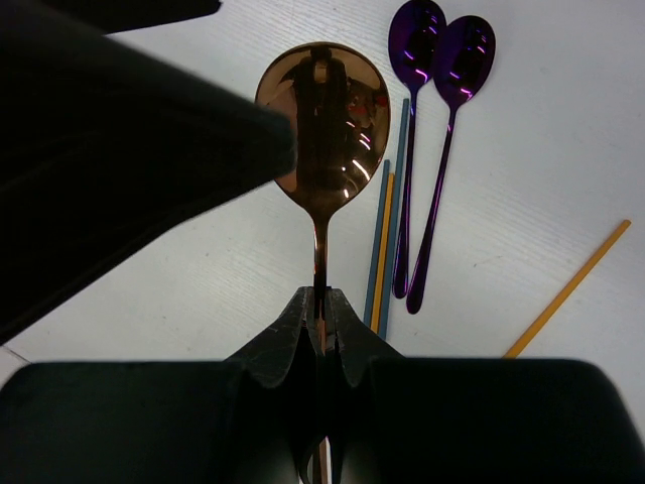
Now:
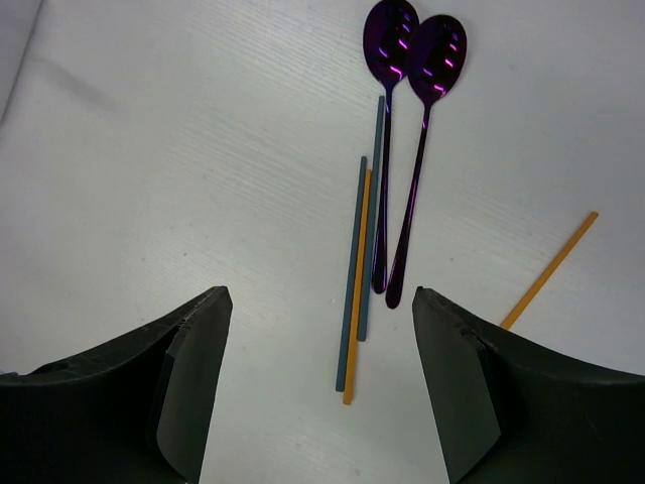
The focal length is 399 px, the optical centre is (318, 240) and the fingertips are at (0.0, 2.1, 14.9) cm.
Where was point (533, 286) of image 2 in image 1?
[559, 296]
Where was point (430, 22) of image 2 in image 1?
[458, 24]
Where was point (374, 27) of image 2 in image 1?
[400, 29]
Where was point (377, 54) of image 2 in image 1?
[402, 57]
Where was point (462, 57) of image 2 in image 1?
[490, 60]
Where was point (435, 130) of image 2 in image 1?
[461, 134]
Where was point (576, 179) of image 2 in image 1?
[608, 186]
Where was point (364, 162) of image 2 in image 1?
[387, 166]
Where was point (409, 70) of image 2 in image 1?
[435, 72]
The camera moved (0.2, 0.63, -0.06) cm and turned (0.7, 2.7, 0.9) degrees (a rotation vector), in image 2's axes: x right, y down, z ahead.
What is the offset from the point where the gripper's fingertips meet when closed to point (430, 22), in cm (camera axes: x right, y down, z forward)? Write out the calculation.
Match in image 1: (458, 24)
Lens distortion: small
Corrected for the turn = (458, 24) rotated by (-0.7, -2.7, -0.9) degrees = (433, 31)
Shift in y = 31 − 22 = 9 px, too small to triangulate
Depth ≈ 25.9 cm
Right of the camera ≈ 7.4 cm
Down from the camera ≈ -14.3 cm
Offset = (right, down, depth) − fingertips = (7.4, -14.3, 25.9) − (0.0, 2.1, 14.9) = (7.4, -16.4, 11.0) cm
Between the fingers? no
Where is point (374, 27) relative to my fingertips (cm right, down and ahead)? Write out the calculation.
Match in image 1: (400, 29)
Lens distortion: small
Corrected for the turn = (400, 29) rotated by (-0.7, -2.7, -0.9) degrees = (377, 36)
Shift in y = 36 − 27 = 9 px, too small to triangulate
Depth ≈ 26.7 cm
Right of the camera ≈ 3.8 cm
Down from the camera ≈ -14.4 cm
Offset = (right, down, depth) − fingertips = (3.8, -14.4, 26.7) − (0.0, 2.1, 14.9) = (3.8, -16.5, 11.8) cm
Between the fingers? no
